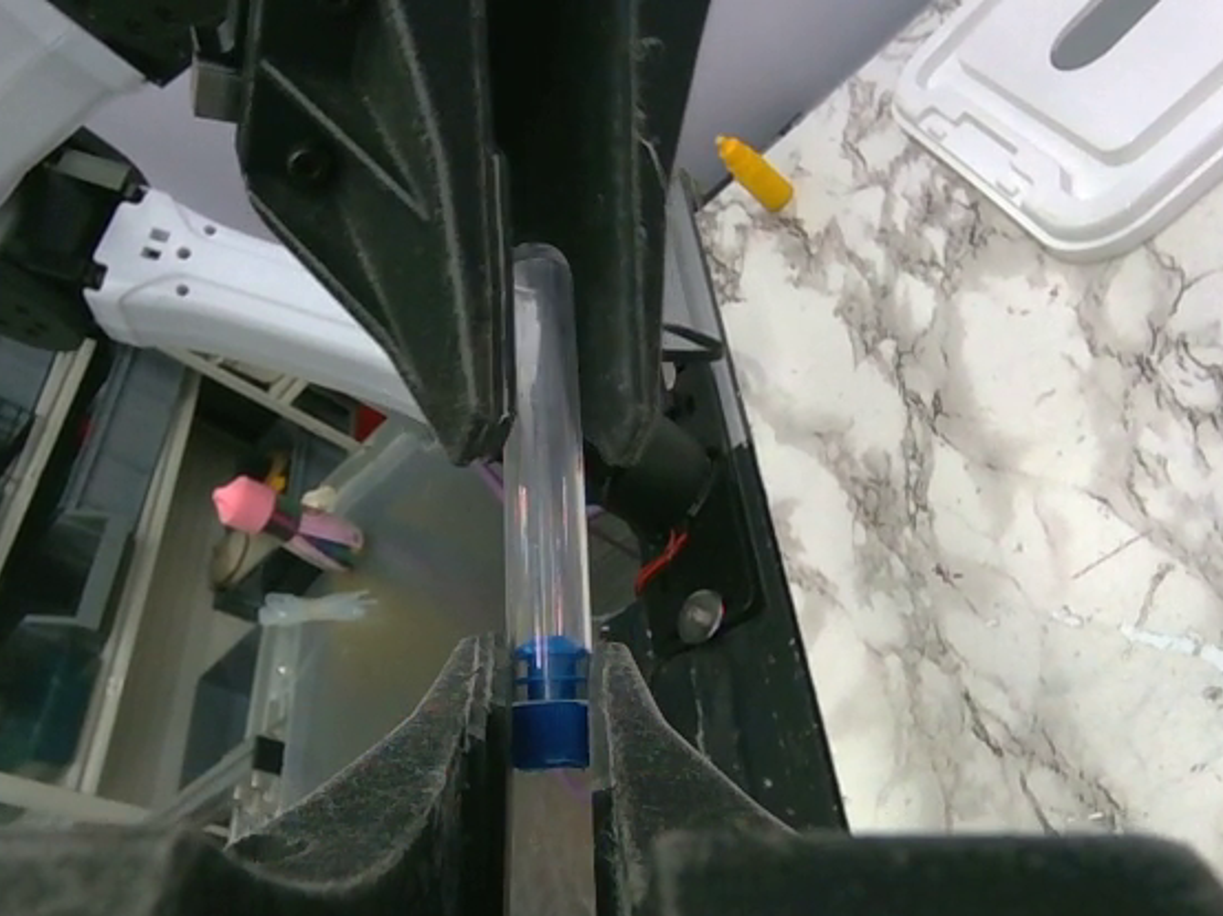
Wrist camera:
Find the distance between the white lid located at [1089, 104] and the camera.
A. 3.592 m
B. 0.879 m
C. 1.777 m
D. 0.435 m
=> D.
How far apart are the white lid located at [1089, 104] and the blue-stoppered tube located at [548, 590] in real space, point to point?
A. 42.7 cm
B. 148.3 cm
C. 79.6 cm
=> A.
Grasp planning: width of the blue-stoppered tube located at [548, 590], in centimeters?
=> 1.2 cm
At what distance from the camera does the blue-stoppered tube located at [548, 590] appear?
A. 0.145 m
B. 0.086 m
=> A.
